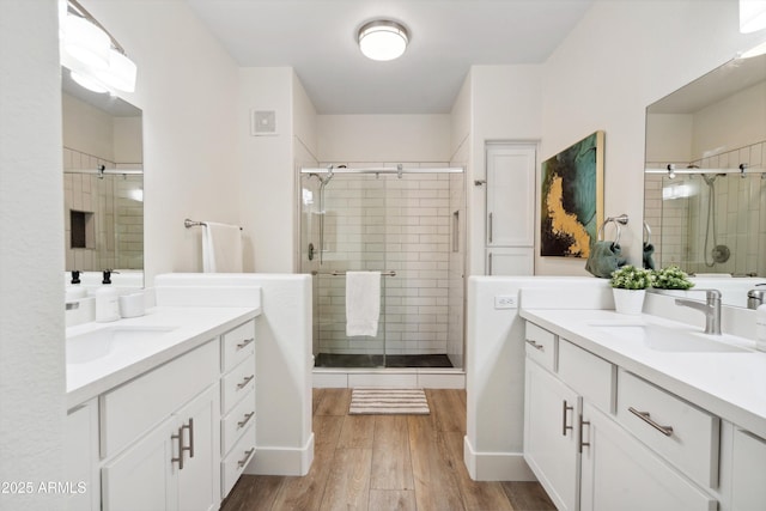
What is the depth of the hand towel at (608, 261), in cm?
181.6
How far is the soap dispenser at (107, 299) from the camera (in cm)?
141.4
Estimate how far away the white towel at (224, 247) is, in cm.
226.8
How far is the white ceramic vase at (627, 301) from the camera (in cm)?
159.5
